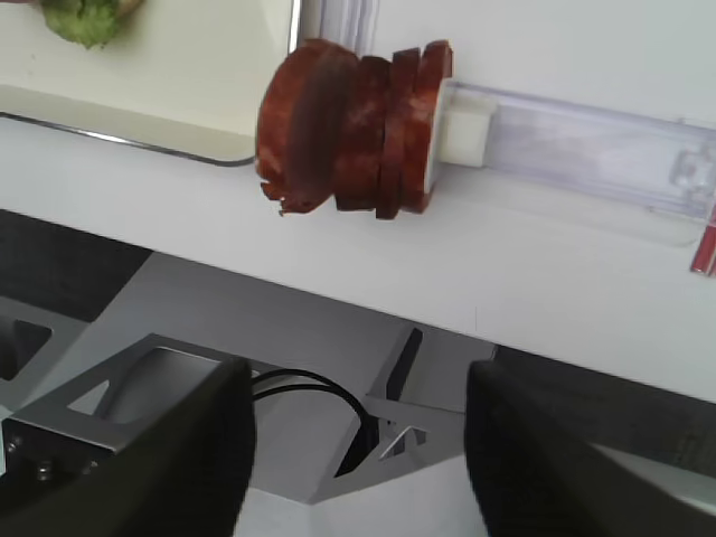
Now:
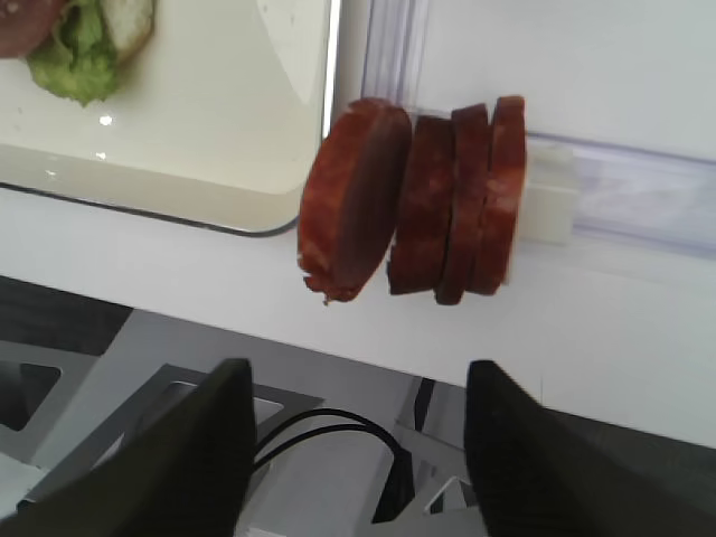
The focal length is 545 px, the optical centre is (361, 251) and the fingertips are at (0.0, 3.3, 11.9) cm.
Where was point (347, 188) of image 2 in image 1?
[297, 102]
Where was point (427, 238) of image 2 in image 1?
[364, 153]
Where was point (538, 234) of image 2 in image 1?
[458, 157]
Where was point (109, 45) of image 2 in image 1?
out of view
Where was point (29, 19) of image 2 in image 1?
out of view
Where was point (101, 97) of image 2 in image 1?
[103, 41]
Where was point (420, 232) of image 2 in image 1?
[358, 146]
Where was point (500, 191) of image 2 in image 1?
[420, 108]
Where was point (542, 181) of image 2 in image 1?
[459, 109]
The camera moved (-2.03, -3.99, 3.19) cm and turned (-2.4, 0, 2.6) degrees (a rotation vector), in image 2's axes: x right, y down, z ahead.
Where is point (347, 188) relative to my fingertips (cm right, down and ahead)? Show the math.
Same point in image 1: (297, 102)
Lens distortion: small
Corrected for the turn = (297, 102) rotated by (2.4, 0, -2.6) degrees = (289, 80)
Disparity in y = 80 − 188 = -108 px
Pixels from centre = 80 − 251 = -171 px
Depth = (focal length × move down − pixels from centre × move ahead) / disparity = (545 × (-3.99) − (-171) × 3.19) / (-108) = (-2174.55 − (-545.49)) / (-108) = -1629.06 / (-108) = 15.1 cm
Right of the camera = (x − centre x) × depth / focal length = (347 − 361) × 15.1 / 545 = -0.4 cm
Down from the camera = (y − centre y) × depth / focal length = (188 − 251) × 15.1 / 545 = -1.7 cm
From the fingertips = (right, down, depth) − fingertips = (-0.4, -1.7, 15.1) − (0.0, 3.3, 11.9) = (-0.4, -5.0, 3.2) cm
Between the fingers? no
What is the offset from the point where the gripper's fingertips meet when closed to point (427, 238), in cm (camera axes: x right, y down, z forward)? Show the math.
Same point in image 1: (364, 153)
Lens distortion: small
Corrected for the turn = (364, 153) rotated by (2.4, 0, -2.6) degrees = (359, 129)
Disparity in y = 129 − 238 = -109 px
Pixels from centre = 129 − 251 = -122 px
Depth = (focal length × move down − pixels from centre × move ahead) / disparity = (545 × (-3.99) − (-122) × 3.19) / (-109) = (-2174.55 − (-389.18)) / (-109) = -1785.37 / (-109) = 16.4 cm
Right of the camera = (x − centre x) × depth / focal length = (427 − 361) × 16.4 / 545 = 2.0 cm
Down from the camera = (y − centre y) × depth / focal length = (238 − 251) × 16.4 / 545 = -0.4 cm
From the fingertips = (right, down, depth) − fingertips = (2.0, -0.4, 16.4) − (0.0, 3.3, 11.9) = (2.0, -3.7, 4.5) cm
Between the fingers? no
